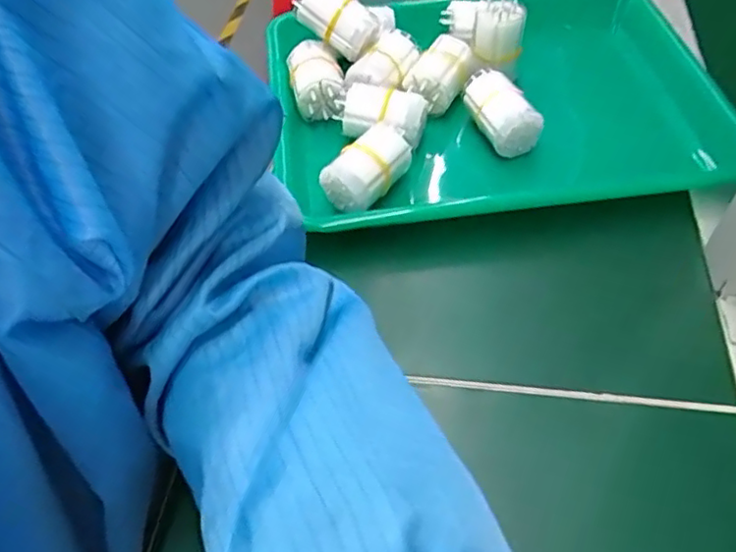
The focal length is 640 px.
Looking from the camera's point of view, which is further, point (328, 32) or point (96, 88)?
point (328, 32)

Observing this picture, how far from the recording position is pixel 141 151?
0.662ft

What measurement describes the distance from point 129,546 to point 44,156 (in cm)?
18.8

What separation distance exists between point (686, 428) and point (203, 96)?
30.9cm

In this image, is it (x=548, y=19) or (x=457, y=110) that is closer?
(x=457, y=110)

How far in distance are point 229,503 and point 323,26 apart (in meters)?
0.375

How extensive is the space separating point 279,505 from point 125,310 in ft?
0.359

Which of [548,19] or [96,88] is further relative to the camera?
[548,19]

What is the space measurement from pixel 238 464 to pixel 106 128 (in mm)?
113

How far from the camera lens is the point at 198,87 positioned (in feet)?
0.665

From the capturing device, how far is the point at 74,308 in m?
0.204

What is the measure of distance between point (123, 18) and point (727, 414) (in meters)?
0.341

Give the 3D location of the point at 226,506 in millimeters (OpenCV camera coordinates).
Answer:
(-44, 73, 204)

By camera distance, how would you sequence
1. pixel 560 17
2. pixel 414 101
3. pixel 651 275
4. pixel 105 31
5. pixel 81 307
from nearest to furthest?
pixel 105 31
pixel 81 307
pixel 651 275
pixel 414 101
pixel 560 17

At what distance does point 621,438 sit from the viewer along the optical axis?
37.8 cm

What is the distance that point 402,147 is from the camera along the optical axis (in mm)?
425

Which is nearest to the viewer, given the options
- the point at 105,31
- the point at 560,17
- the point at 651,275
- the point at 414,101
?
the point at 105,31

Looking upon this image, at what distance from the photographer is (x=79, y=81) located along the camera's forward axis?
18.8cm

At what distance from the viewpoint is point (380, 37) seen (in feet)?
1.678

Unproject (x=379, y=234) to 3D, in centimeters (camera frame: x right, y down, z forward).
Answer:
(0.8, -2.9, 43.3)

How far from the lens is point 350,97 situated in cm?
45.5

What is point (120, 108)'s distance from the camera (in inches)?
7.64

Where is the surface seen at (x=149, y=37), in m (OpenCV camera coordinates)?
(-0.063, -0.070, 0.187)
